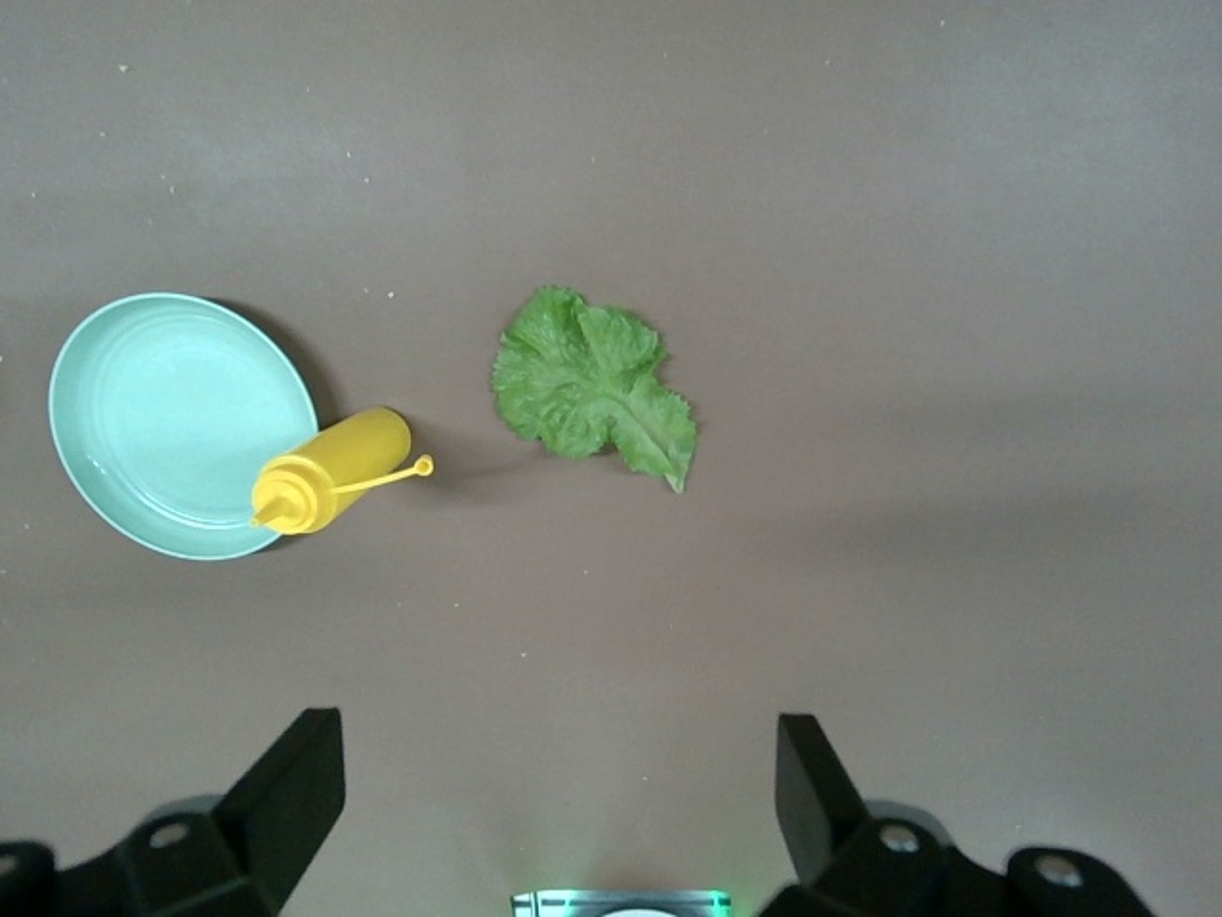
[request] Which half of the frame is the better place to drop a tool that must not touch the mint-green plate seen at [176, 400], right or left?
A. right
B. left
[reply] A. right
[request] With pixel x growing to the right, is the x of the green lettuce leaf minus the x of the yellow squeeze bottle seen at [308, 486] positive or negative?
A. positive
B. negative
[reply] A. positive
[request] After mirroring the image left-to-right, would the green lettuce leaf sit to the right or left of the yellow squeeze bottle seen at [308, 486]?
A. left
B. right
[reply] A. left
